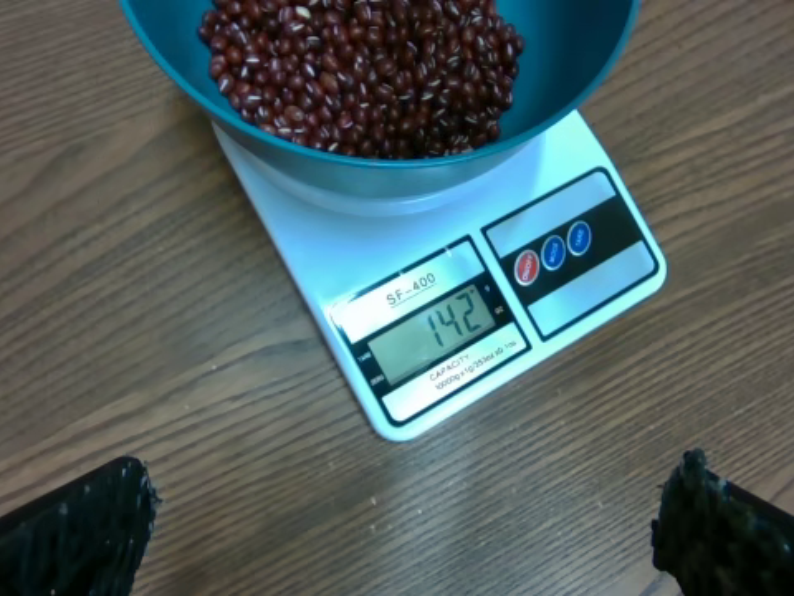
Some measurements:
pointing line of jaws within 2 centimetres of the display
No
State the gripper-frame displacement from the fingertips to the blue bowl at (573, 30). Give it in centimeters.
Right 6.0 centimetres, up 7.5 centimetres, forward 15.8 centimetres
Does the extended centerline of the gripper come within 1.6 centimetres of the white scale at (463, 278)?
No
